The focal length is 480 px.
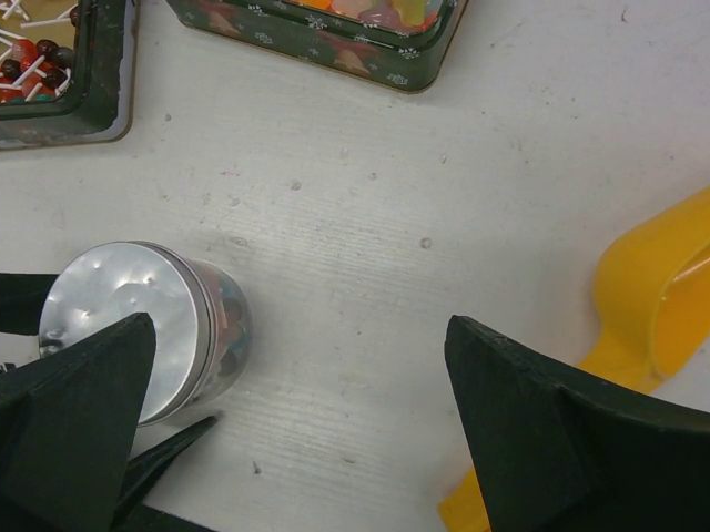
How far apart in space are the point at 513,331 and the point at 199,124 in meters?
0.211

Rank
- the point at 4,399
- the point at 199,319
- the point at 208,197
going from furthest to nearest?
the point at 208,197
the point at 199,319
the point at 4,399

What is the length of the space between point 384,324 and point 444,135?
0.106m

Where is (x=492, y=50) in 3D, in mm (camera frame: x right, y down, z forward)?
(73, -117, 267)

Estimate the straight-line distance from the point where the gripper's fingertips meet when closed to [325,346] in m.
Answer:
0.111

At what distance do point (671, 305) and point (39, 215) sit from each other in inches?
13.79

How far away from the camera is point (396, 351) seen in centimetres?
25.2

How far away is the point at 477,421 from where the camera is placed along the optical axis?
12.6cm

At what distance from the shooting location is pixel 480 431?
124 millimetres

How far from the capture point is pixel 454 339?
14.5 cm

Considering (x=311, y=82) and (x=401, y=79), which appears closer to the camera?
(x=401, y=79)

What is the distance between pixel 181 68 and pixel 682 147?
278 mm

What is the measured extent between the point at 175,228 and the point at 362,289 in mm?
116

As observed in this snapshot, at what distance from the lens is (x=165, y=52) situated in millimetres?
291

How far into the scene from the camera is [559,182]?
0.255 m

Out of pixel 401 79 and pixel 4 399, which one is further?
pixel 401 79

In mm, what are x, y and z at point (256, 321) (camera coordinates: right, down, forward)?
(-55, 31, 262)

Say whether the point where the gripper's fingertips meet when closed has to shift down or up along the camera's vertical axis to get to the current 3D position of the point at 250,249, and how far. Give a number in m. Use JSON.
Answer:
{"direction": "up", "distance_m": 0.027}

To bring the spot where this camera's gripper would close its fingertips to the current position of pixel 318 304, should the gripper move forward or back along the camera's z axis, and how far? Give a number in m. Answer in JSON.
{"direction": "forward", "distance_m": 0.112}

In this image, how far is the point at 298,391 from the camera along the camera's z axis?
255 millimetres

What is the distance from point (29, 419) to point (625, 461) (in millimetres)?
93

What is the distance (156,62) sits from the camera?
0.954 feet

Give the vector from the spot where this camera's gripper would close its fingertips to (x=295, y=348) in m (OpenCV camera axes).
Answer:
(-0.015, 0.026, 0.110)

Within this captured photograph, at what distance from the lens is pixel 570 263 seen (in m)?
0.249

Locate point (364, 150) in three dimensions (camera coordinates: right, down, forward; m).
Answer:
(0.004, -0.064, 0.269)

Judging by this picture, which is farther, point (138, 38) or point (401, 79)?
point (138, 38)

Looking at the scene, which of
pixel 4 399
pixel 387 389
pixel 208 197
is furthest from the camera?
pixel 208 197
